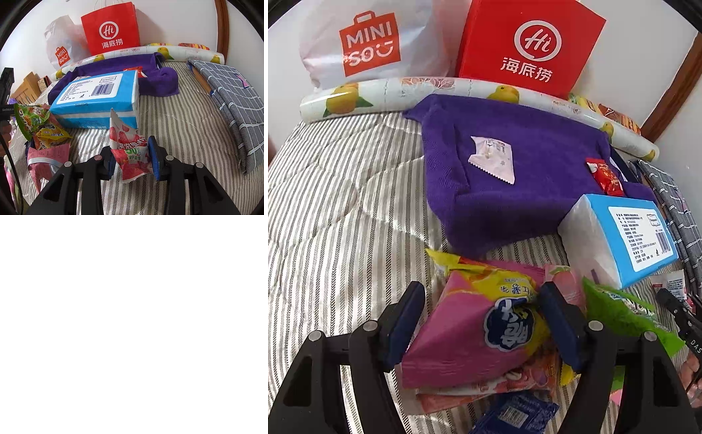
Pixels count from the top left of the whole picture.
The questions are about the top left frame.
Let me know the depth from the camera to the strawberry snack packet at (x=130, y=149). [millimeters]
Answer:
93 millimeters
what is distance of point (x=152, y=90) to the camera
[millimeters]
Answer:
196 millimeters
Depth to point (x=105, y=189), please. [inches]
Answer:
3.7 inches
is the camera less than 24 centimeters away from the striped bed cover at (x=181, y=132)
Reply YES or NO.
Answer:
YES
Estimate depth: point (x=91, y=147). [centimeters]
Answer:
13.7 centimeters
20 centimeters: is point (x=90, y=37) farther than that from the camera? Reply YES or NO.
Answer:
YES
